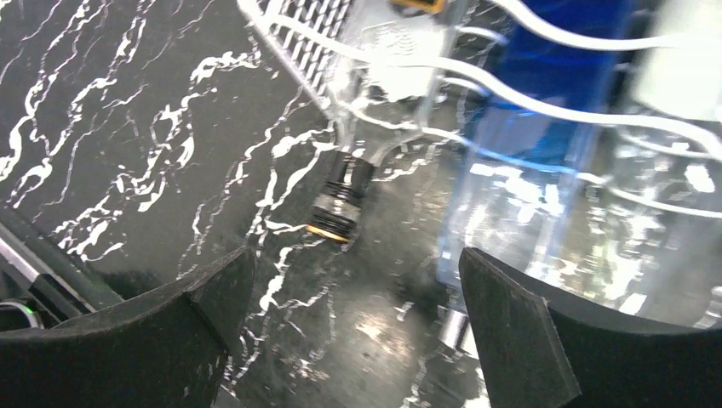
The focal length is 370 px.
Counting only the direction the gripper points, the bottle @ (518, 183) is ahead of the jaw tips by 0.056 metres.
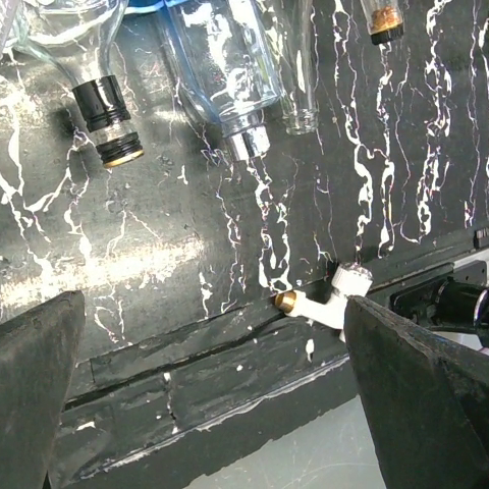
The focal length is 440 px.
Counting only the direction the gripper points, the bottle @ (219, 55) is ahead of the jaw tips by 0.211 metres.
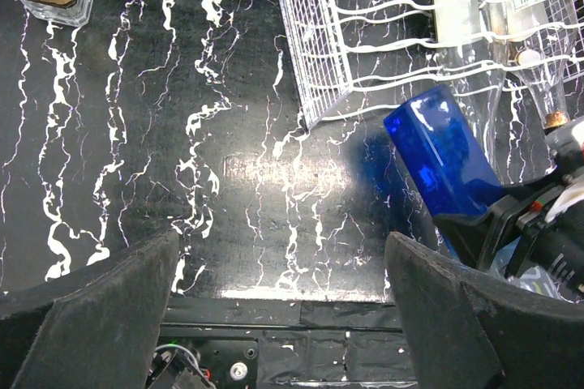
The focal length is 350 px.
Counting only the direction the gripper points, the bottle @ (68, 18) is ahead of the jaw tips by 0.320 metres.
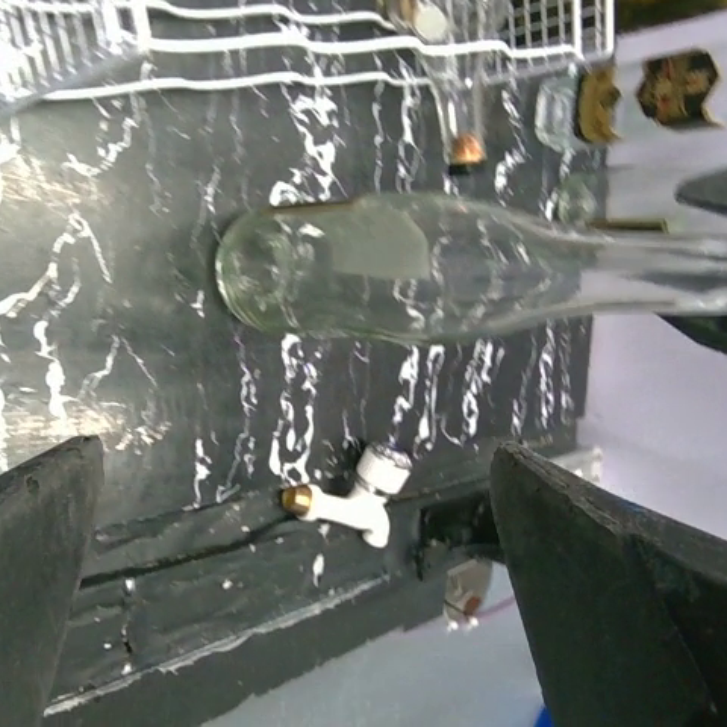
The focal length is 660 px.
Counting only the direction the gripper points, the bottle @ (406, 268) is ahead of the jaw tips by 0.148 metres.
